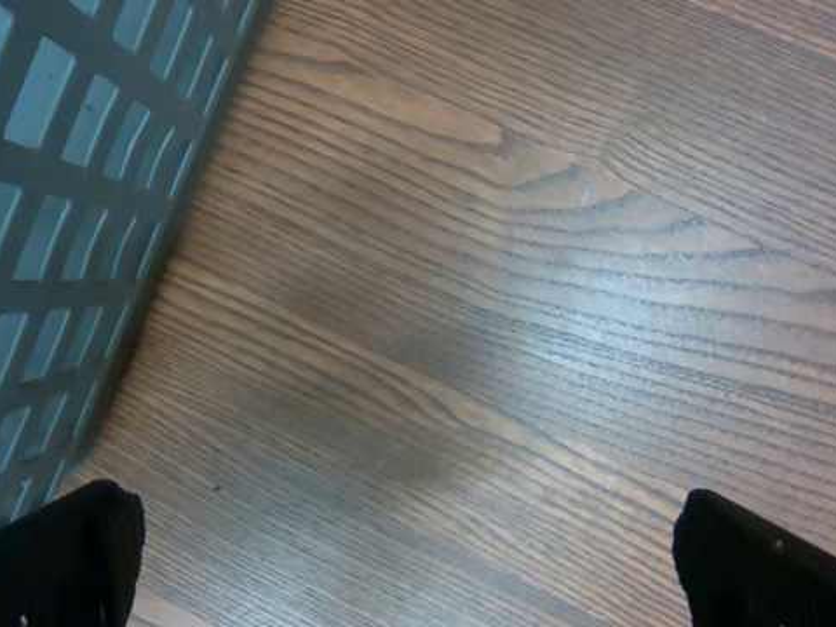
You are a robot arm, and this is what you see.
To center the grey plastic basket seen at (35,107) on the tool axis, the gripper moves 8.9 cm left and 5.8 cm up.
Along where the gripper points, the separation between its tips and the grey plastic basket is 7.5 cm.
